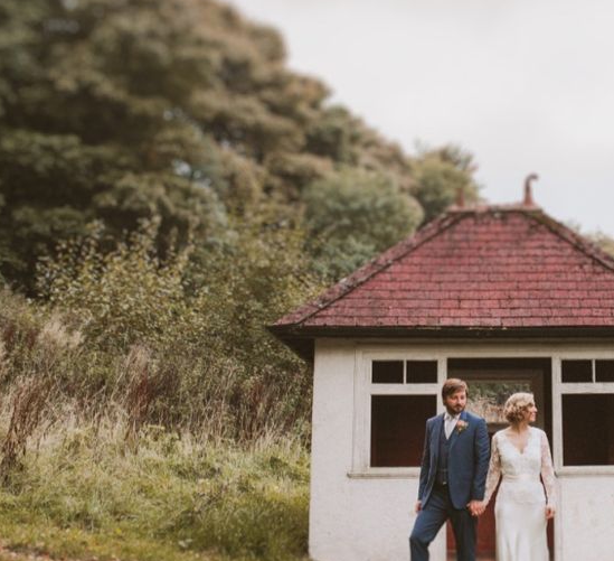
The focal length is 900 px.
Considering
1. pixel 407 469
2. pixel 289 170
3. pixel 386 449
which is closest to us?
pixel 407 469

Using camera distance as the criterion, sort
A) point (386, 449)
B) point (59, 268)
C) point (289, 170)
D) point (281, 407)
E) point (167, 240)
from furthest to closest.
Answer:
point (289, 170) → point (167, 240) → point (59, 268) → point (281, 407) → point (386, 449)

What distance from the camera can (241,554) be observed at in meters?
10.6

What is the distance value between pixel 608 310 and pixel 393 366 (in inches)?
109

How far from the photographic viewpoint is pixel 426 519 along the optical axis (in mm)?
8255

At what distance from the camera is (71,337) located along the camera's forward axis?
54.8 feet

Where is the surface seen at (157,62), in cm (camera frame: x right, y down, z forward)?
(-443, -645, 2687)

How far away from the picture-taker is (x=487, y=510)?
11467 mm

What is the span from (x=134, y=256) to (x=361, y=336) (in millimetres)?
9102

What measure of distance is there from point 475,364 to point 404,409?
5.56 feet

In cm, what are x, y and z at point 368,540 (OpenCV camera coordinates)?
(70, 292, 1025)

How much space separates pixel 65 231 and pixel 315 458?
15317mm

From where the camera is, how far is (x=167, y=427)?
15.2 meters

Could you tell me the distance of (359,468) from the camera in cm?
1042

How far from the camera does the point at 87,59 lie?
25.1 m

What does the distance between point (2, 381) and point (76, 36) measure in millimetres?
13185

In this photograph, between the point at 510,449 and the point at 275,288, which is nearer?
the point at 510,449

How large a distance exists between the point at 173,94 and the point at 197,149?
2216mm

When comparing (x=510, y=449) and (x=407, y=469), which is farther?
(x=407, y=469)

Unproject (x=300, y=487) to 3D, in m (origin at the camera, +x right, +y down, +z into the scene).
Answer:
(-0.09, 3.07, 13.54)

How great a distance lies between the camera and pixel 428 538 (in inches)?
321

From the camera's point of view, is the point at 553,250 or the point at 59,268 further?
the point at 59,268

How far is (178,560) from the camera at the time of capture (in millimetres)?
10271
